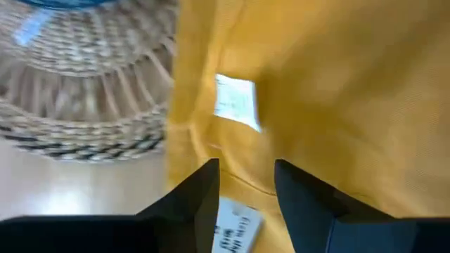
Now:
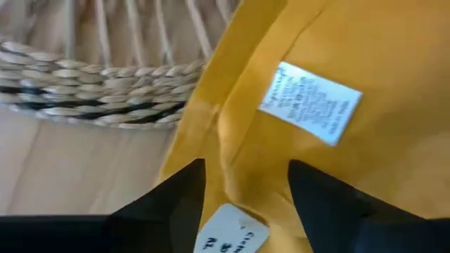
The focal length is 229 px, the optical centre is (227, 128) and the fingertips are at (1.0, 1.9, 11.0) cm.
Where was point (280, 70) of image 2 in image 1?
[217, 81]
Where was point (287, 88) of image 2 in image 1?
[225, 93]
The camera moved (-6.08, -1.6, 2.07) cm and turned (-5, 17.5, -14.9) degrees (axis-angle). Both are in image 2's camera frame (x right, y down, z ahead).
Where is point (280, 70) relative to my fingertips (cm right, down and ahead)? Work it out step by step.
Same point in image 1: (217, 81)
Lens distortion: small
Corrected for the turn = (217, 81) rotated by (5, -17.5, 14.9) degrees = (160, 46)
Shift in x = 160 − 280 = -120 px
Pixels from centre = 160 − 227 = -67 px
Depth = (focal length × move right − pixels from centre × move ahead) ÷ shift = (229 × (-6.08) − (-67) × 2.07) ÷ (-120) = (-1392.32 − (-138.69)) ÷ (-120) = -1253.63 ÷ (-120) = 10.4 cm
Right of the camera = (x − centre x) × depth ÷ focal length = (280 − 227) × 10.4 ÷ 229 = 2.4 cm
Down from the camera = (y − centre y) × depth ÷ focal length = (70 − 128) × 10.4 ÷ 229 = -2.6 cm
Offset = (right, down, depth) − fingertips = (2.4, -2.6, 10.4) − (1.0, 1.9, 11.0) = (1.4, -4.5, -0.6) cm
Between the fingers? no
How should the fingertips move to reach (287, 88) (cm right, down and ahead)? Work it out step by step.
Same point in image 1: (225, 93)
Lens distortion: small
Corrected for the turn = (225, 93) rotated by (5, -17.5, 14.9) degrees = (165, 61)
Shift in x = 165 − 287 = -122 px
Pixels from centre = 165 − 227 = -62 px
Depth = (focal length × move right − pixels from centre × move ahead) ÷ shift = (229 × (-6.08) − (-62) × 2.07) ÷ (-122) = (-1392.32 − (-128.34)) ÷ (-122) = -1263.98 ÷ (-122) = 10.4 cm
Right of the camera = (x − centre x) × depth ÷ focal length = (287 − 227) × 10.4 ÷ 229 = 2.7 cm
Down from the camera = (y − centre y) × depth ÷ focal length = (88 − 128) × 10.4 ÷ 229 = -1.8 cm
Offset = (right, down, depth) − fingertips = (2.7, -1.8, 10.4) − (1.0, 1.9, 11.0) = (1.7, -3.7, -0.6) cm
Between the fingers? no
